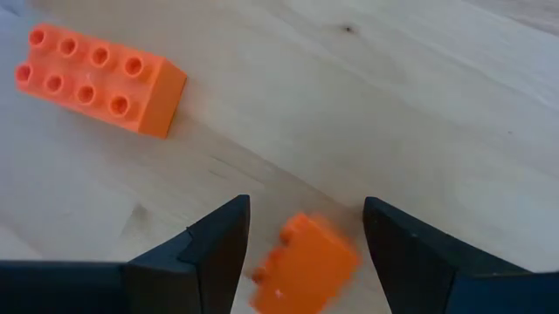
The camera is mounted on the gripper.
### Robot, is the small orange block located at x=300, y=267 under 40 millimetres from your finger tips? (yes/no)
Yes.

